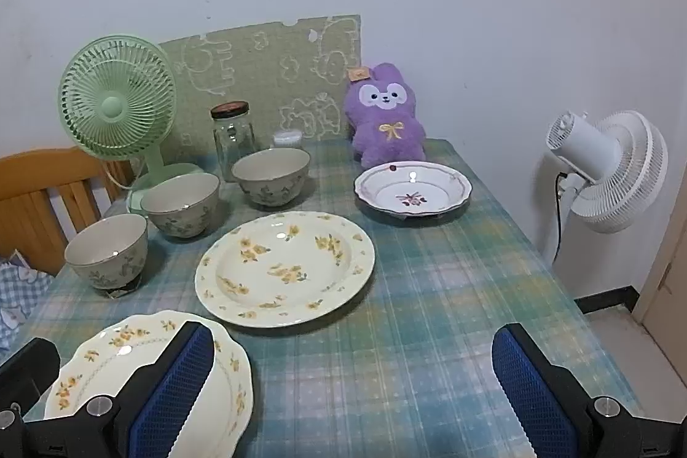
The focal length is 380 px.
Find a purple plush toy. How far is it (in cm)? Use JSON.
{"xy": [380, 105], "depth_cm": 66.7}
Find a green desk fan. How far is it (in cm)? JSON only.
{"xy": [117, 91], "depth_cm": 47.8}
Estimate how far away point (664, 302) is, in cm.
99.6
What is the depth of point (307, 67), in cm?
72.2
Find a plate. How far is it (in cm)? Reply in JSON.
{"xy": [284, 268], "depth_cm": 45.0}
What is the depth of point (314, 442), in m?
0.264
